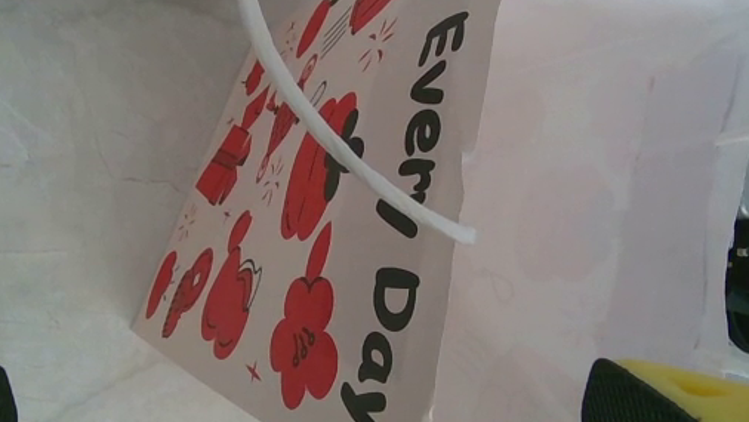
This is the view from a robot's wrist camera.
TCP approach distance the red-printed paper bag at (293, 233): 10.6 cm
